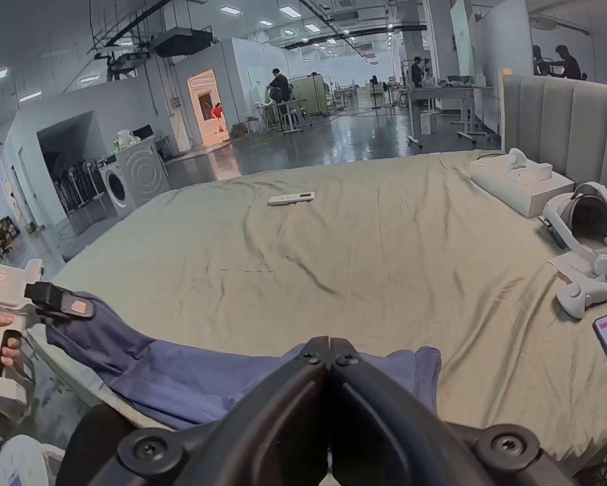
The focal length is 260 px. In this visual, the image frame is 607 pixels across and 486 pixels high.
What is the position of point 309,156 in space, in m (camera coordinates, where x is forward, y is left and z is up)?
(3.510, -0.068, 1.202)

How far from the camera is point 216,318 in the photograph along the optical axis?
1.527 feet

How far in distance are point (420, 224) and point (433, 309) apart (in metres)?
0.27

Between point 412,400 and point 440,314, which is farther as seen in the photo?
point 440,314

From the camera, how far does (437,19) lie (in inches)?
140.28

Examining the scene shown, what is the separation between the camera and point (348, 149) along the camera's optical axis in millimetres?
3419

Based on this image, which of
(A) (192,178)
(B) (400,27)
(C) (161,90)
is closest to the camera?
(A) (192,178)

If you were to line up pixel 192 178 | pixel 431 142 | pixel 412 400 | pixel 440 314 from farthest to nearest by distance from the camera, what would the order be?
pixel 192 178 → pixel 431 142 → pixel 440 314 → pixel 412 400

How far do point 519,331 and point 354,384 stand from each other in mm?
370

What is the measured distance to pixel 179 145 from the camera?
6.94m

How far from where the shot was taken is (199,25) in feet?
17.62

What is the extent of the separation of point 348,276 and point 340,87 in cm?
699.8

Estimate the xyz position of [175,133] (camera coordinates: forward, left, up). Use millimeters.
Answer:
(6718, 3863, 3183)

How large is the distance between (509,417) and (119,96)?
8540 mm

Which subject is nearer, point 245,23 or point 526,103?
point 526,103

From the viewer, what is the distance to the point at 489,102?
2.80 m

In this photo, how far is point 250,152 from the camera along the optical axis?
472.7cm

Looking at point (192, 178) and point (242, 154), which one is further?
point (242, 154)

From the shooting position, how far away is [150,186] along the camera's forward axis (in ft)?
8.69

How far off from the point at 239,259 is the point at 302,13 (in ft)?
25.98

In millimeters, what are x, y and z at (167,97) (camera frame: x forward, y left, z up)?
(6230, 4088, 4157)

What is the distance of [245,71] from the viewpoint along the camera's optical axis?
6172 millimetres

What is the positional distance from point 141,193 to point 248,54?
19.480 feet
